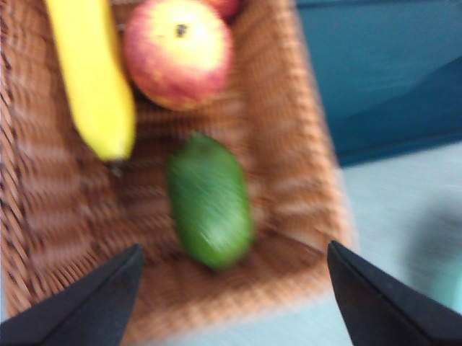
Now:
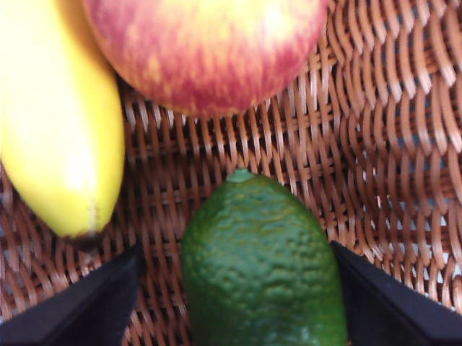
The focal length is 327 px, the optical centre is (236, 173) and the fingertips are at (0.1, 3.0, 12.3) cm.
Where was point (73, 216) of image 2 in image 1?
[112, 148]
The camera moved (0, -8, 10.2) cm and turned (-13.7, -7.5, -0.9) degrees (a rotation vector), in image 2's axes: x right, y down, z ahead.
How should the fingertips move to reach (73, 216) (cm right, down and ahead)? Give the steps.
Match in image 1: (112, 148)
Lens distortion: small
Corrected for the turn = (112, 148) rotated by (13.7, 7.5, 0.9) degrees = (155, 67)
Shift in y = 67 − 216 = -149 px
Pixels from centre = 67 − 173 = -106 px
Depth = (focal length × move down − pixels from centre × move ahead) ÷ shift = (327 × (-8) − (-106) × 10.2) ÷ (-149) = (-2616 − (-1081.2)) ÷ (-149) = -1534.8 ÷ (-149) = 10.3 cm
Right of the camera = (x − centre x) × depth ÷ focal length = (73 − 236) × 10.3 ÷ 327 = -5.1 cm
Down from the camera = (y − centre y) × depth ÷ focal length = (216 − 173) × 10.3 ÷ 327 = 1.4 cm
Offset = (right, down, depth) − fingertips = (-5.1, 1.4, 10.3) − (0.1, 3.0, 12.3) = (-5.2, -1.6, -2.0) cm
Between the fingers? no
